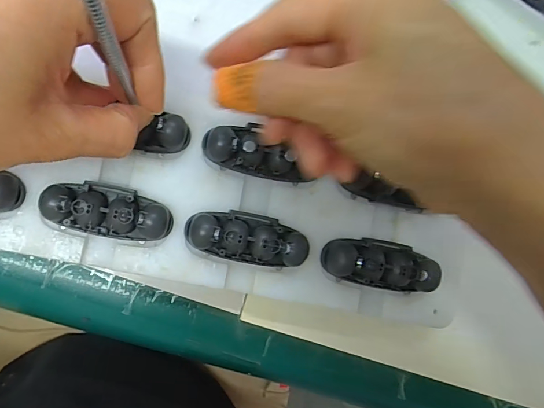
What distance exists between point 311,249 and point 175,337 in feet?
0.301

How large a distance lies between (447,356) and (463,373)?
14 mm

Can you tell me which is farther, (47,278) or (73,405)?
(73,405)

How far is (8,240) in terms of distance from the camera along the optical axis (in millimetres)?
182

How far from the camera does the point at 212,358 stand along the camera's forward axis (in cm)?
23.2

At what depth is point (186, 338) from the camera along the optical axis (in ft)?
0.736

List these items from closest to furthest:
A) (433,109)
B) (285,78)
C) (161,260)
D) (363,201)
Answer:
(433,109)
(285,78)
(161,260)
(363,201)

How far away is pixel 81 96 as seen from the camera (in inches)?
6.66

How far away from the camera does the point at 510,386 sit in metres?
0.261

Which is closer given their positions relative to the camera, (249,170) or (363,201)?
(249,170)

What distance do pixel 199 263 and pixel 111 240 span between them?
0.047 metres

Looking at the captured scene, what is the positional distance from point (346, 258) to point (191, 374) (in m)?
0.177

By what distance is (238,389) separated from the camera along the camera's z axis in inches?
14.90

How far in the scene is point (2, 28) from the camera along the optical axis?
0.330ft

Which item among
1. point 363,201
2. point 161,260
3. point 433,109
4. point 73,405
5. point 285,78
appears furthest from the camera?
point 73,405

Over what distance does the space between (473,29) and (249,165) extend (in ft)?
0.361

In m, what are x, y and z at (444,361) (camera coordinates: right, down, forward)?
(0.102, 0.095, 0.256)

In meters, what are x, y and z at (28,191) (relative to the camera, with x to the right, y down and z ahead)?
(-0.122, -0.006, 0.187)

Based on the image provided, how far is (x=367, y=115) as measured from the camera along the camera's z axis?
13.0 centimetres

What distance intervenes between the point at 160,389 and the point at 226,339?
4.12 inches

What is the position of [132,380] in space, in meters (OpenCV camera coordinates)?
(-0.103, 0.130, 0.285)

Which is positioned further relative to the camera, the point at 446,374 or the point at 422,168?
the point at 446,374

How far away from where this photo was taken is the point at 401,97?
12.4 cm
